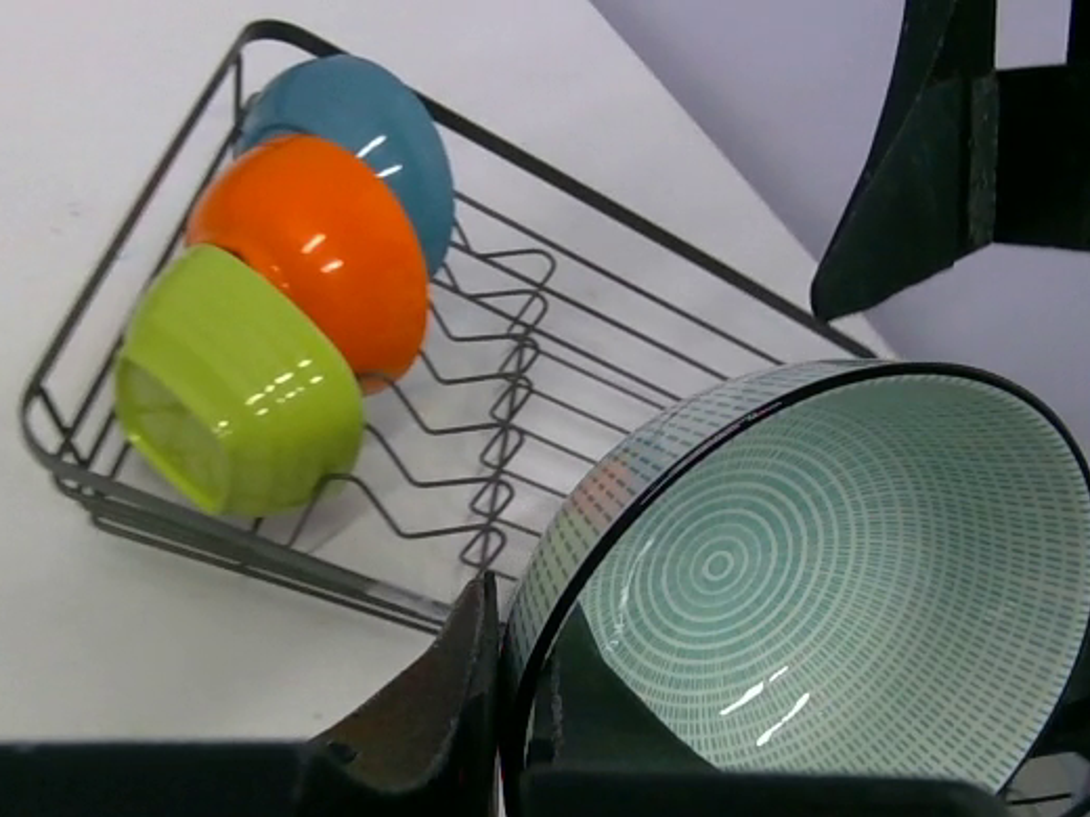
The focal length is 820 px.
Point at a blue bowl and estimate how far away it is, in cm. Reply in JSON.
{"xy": [342, 99], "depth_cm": 35.1}
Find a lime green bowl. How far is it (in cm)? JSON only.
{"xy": [240, 399], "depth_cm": 28.6}
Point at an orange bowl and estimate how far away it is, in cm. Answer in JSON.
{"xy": [300, 208], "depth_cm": 31.8}
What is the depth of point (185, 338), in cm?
28.5
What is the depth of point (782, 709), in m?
0.17
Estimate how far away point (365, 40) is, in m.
0.56
